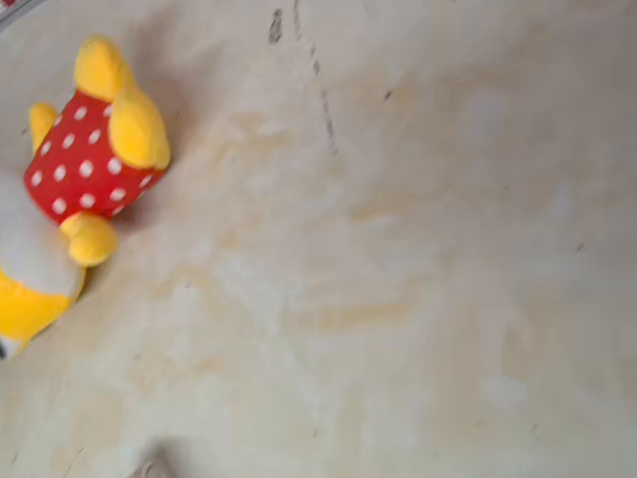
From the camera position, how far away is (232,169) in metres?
0.319

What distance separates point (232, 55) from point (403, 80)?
122mm

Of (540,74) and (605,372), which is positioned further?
(540,74)

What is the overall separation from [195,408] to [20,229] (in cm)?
15.4

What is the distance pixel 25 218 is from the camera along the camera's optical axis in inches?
11.62

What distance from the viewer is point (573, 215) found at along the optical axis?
0.790ft

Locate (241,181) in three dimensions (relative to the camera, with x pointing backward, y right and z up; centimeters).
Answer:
(-31.4, -5.0, 3.3)

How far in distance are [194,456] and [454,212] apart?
0.622ft

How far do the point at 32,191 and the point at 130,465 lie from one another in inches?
6.99

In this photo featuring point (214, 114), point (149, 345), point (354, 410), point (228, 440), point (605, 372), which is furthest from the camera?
point (214, 114)

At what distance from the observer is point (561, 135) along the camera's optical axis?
251mm

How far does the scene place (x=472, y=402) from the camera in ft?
0.772

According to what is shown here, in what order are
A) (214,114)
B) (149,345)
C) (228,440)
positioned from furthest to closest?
(214,114), (149,345), (228,440)

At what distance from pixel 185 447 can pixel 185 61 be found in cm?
25.0

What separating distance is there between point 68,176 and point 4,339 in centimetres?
11.9

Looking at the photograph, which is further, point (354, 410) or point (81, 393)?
point (81, 393)

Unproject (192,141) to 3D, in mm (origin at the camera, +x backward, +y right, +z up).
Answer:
(-339, -88, 63)

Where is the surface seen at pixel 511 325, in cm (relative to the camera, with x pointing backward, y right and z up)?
(-23.8, 8.1, -3.6)

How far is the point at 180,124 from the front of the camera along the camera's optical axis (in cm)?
34.8

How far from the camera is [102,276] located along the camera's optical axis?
0.343 meters

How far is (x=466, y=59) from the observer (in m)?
0.278

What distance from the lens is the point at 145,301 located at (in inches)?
12.69

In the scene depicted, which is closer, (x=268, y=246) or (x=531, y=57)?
(x=531, y=57)
